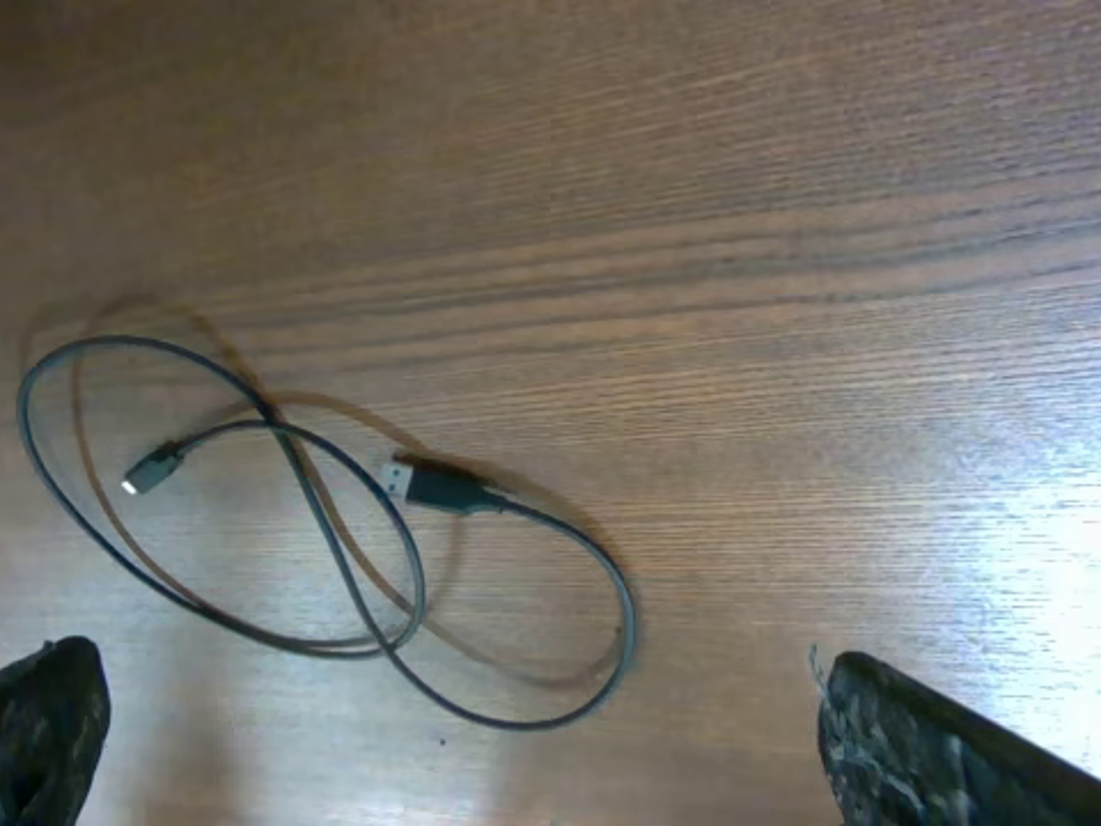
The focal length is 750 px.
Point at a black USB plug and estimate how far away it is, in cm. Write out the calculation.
Position in the image: (423, 482)
Edges: (381, 472), (506, 502)
Span in pixels = √((506 - 381)² + (502 - 472)²) = 129 px
Actual span ≈ 5.0 cm
Depth = focal length × actual span / span in pixels = 750 × 5.0 / 129 = 29.1 cm
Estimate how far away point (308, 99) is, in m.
0.245
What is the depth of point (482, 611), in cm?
30.9
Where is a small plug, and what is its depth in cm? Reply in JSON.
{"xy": [159, 466], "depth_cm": 32.5}
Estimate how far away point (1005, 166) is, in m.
0.194
